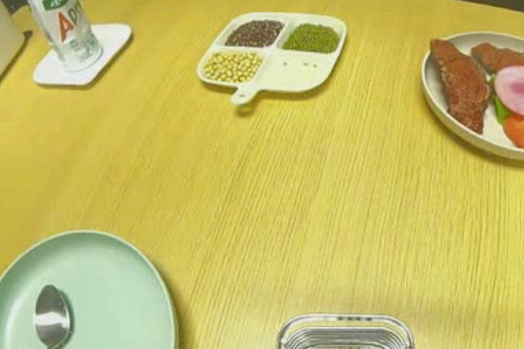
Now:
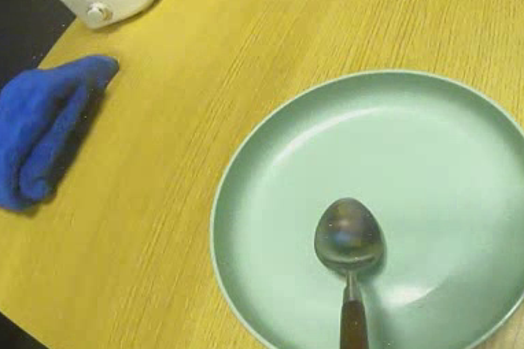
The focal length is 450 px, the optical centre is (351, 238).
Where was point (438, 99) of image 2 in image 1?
[118, 257]
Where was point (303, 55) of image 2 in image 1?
[57, 194]
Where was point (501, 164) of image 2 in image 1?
[157, 310]
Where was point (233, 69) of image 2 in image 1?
[12, 199]
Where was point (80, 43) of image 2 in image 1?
out of view
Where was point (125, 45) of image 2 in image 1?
out of view
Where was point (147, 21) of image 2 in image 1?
out of view
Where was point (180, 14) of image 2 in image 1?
out of view
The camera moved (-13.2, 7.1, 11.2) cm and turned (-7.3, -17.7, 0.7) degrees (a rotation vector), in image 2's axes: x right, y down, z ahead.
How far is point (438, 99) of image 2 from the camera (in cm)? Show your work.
Match in image 1: (118, 257)
Lens distortion: too large to triangulate
Estimated depth ≈ 26.9 cm
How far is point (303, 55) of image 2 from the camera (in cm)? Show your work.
Match in image 1: (57, 194)
Lens distortion: too large to triangulate
Estimated depth ≈ 34.8 cm
